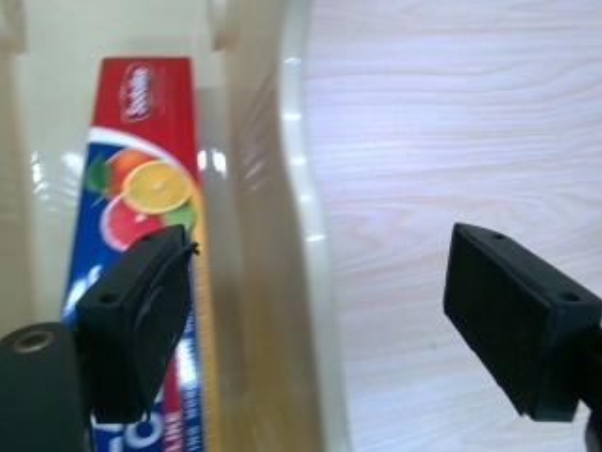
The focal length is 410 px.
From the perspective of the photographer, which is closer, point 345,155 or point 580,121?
point 345,155

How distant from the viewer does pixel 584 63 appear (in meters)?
0.371

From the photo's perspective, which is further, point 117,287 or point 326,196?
point 326,196

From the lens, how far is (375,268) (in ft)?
1.039

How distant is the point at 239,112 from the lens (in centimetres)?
25.5

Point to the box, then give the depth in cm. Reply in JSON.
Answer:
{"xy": [147, 170], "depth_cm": 17.9}

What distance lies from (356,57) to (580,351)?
0.286 m

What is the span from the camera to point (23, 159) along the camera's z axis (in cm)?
25.1

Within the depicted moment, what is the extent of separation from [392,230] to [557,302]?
0.829ft

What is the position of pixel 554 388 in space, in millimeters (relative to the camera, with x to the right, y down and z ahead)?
(44, 29, 73)

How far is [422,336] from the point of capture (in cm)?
32.7

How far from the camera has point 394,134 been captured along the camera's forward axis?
1.053 ft

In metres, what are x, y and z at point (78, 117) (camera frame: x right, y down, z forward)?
(-0.149, -0.072, 0.264)

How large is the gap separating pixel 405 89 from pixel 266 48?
7.15 inches

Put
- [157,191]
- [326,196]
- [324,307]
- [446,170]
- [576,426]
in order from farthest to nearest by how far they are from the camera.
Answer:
[576,426] → [446,170] → [326,196] → [157,191] → [324,307]

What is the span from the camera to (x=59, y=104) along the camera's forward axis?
261mm

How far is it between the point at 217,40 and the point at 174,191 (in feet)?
0.539

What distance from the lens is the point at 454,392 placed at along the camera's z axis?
333mm
